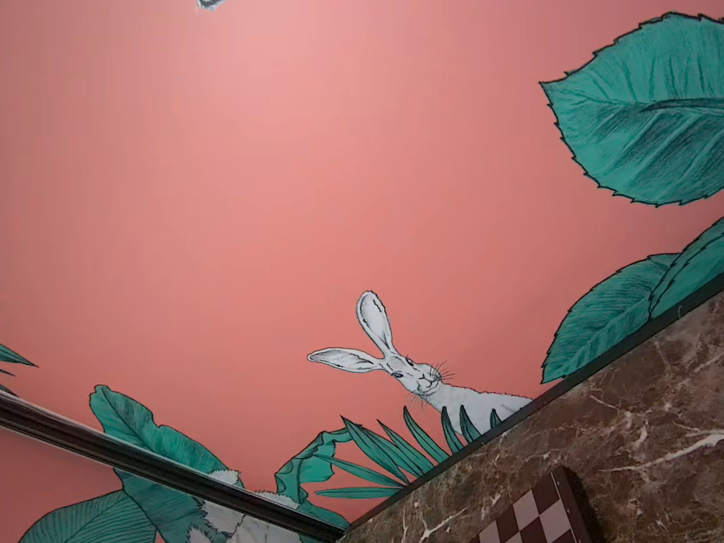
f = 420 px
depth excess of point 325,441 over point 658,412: 373 mm
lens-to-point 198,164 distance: 504 mm
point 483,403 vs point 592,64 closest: point 592,64
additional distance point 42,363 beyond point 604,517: 406 mm
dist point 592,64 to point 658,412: 319 mm
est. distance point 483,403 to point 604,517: 253 mm
